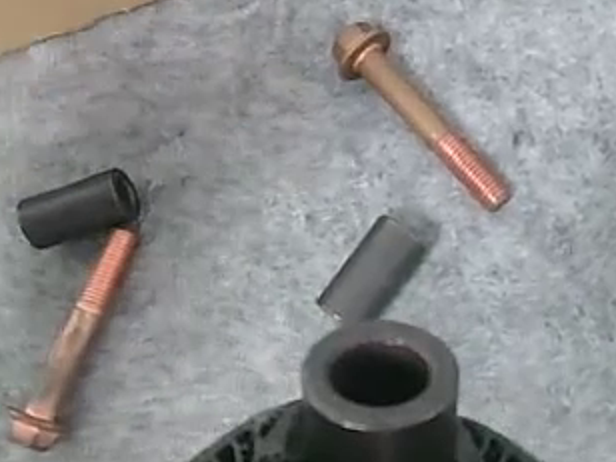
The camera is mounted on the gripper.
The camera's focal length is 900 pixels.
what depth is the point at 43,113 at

Roughly 337 mm.

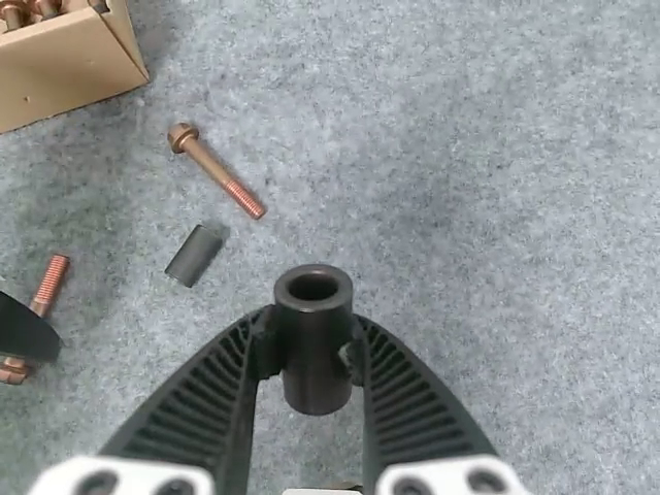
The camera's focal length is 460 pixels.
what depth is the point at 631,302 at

Roughly 278 mm.

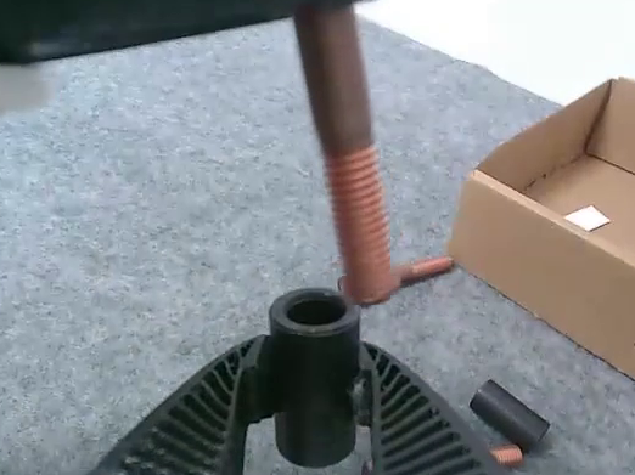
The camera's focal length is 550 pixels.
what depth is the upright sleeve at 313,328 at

Roughly 115 mm.

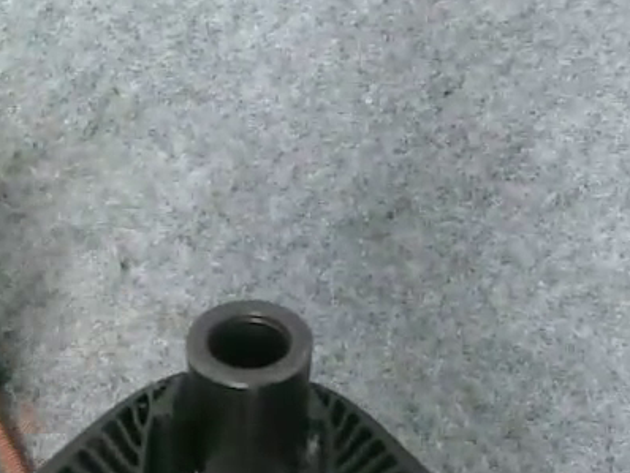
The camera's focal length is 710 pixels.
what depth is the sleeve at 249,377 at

Roughly 106 mm.

